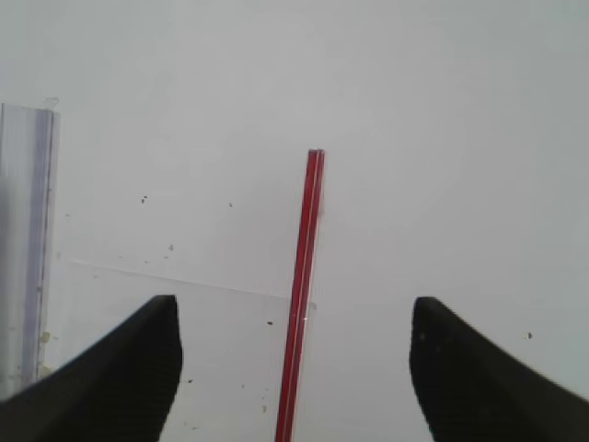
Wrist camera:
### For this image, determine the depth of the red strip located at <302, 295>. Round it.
29 cm

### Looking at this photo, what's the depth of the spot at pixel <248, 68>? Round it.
27 cm

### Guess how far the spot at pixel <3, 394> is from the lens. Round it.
29 cm

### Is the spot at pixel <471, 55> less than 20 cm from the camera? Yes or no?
No

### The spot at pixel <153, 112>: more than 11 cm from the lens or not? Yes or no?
Yes

